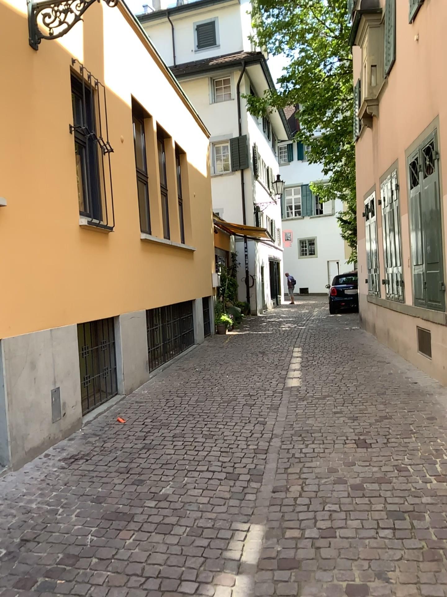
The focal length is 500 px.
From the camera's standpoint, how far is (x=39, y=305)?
4.31 m

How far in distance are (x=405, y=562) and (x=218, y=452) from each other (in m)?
1.92

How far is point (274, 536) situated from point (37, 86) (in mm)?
4151

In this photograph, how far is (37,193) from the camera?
4.36 m

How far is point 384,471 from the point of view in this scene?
3521mm

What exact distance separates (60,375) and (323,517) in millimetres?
2756

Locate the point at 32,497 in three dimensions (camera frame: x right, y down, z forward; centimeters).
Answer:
(-130, 136, 337)

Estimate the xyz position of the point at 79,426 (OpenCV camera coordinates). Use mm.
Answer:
(-1416, 1265, 4832)

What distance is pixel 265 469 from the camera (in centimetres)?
376

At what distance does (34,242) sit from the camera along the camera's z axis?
4.28 m

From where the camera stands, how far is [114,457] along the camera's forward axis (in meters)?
4.07

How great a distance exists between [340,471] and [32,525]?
208 cm

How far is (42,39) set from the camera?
14.8ft

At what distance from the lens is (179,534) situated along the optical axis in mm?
2854

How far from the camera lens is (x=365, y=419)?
4695mm

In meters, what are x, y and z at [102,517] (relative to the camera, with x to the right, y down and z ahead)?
(-0.75, 1.36, 3.06)
